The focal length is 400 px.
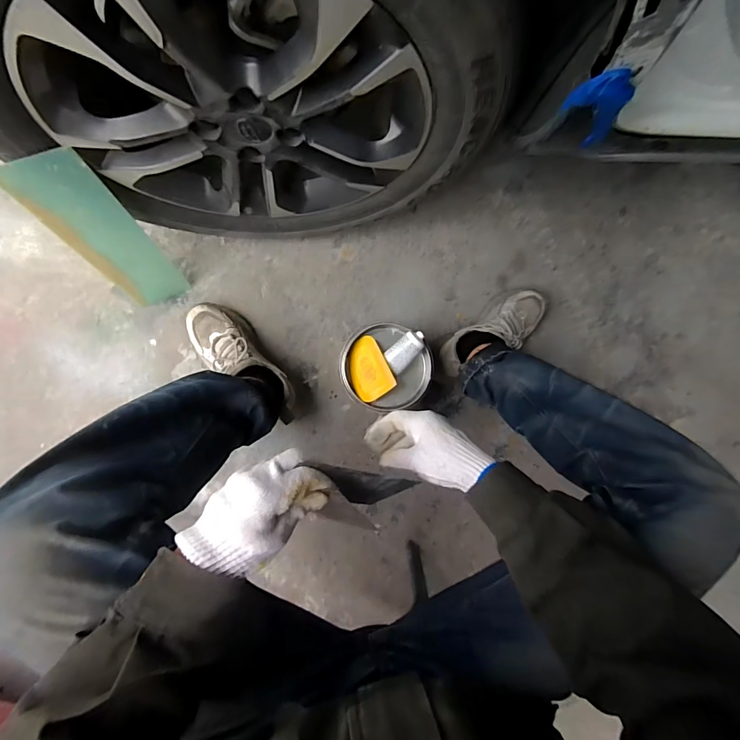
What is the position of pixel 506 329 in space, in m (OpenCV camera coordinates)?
(0.244, -0.073, 0.712)

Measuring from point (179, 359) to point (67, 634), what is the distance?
20.89 inches

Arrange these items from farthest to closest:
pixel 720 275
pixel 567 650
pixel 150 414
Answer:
1. pixel 720 275
2. pixel 150 414
3. pixel 567 650

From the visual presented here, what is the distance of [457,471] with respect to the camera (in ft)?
1.39

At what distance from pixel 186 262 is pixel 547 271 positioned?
72.6 centimetres

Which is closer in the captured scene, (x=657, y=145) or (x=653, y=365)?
(x=657, y=145)

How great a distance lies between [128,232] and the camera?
23.40 inches

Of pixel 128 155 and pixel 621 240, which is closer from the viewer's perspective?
pixel 128 155

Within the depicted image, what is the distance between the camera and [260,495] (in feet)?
1.10

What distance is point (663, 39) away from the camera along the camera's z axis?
33.1 cm

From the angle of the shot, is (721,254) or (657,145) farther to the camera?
(721,254)

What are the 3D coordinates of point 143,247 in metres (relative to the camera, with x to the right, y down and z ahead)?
(-0.358, -0.193, 0.628)

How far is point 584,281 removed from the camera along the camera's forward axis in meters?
0.82

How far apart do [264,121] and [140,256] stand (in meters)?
0.32

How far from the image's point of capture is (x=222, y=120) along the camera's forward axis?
449 millimetres

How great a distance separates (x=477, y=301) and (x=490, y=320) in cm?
8.7

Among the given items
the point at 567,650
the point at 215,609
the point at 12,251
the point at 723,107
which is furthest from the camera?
the point at 12,251

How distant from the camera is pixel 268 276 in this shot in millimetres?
774

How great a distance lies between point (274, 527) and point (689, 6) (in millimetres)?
524

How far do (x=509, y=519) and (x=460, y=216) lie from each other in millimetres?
647

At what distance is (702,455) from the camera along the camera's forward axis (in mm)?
447

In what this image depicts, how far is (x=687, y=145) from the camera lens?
0.54m

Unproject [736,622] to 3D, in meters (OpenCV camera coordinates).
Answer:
(0.870, 0.601, 0.946)
